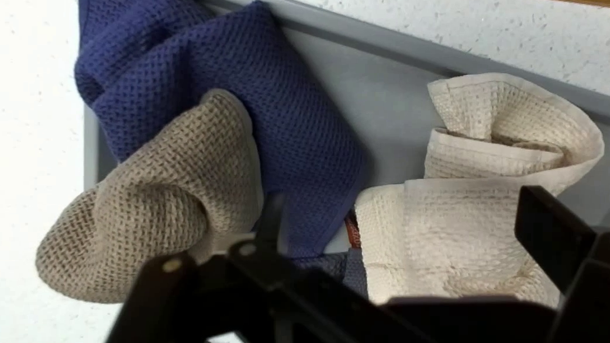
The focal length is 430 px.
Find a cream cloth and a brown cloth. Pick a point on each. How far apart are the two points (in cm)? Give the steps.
Cream cloth: at (415, 248), depth ≈ 27.9 cm
Brown cloth: at (179, 197), depth ≈ 26.6 cm
Offset across the image ≈ 15.4 cm
Depth offset = 27.9 - 26.6 = 1.3 cm
Distance = sqrt(offset across the image^2 + depth offset^2) = sqrt(15.4^2 + 1.3^2) = 15.5 cm
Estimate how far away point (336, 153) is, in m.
0.298
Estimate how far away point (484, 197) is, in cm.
25.5
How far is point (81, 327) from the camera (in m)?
0.456
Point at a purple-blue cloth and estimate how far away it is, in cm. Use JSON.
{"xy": [163, 51], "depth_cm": 23.4}
